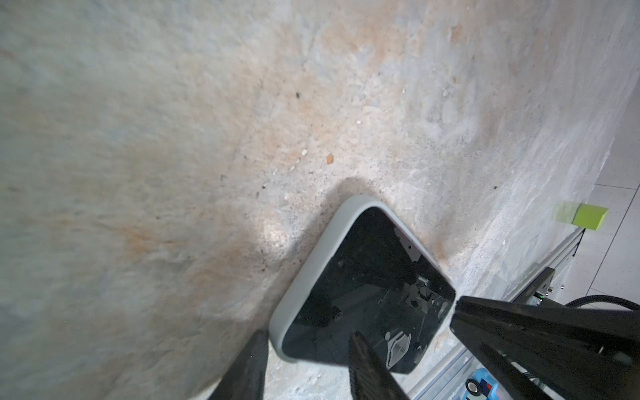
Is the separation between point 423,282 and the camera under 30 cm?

Yes.

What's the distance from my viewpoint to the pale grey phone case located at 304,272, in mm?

~92 mm.

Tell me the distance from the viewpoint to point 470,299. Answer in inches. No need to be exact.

~5 in.

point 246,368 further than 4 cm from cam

Yes.

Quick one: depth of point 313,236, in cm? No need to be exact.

~10 cm.

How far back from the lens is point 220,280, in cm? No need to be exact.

~8 cm.

